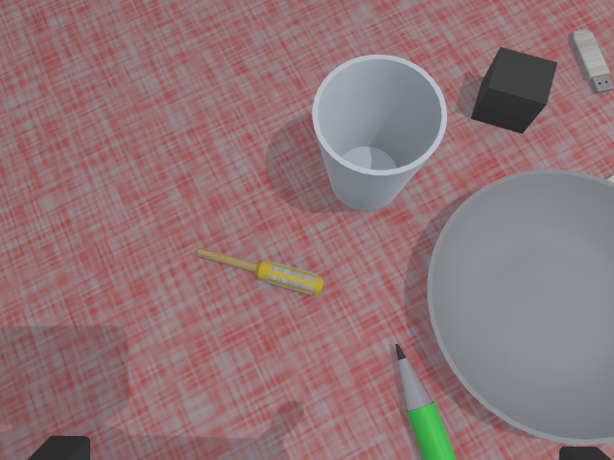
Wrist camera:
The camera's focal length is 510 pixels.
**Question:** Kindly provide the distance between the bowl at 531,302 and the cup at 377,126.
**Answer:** 15.6 cm.

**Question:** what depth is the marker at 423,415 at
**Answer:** 31.1 cm.

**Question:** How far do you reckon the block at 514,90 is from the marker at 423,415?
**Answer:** 21.8 cm.

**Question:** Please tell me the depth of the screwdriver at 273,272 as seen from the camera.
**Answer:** 34.3 cm.

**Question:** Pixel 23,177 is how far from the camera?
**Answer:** 38.2 cm.

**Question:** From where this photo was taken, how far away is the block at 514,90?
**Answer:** 34.1 cm.

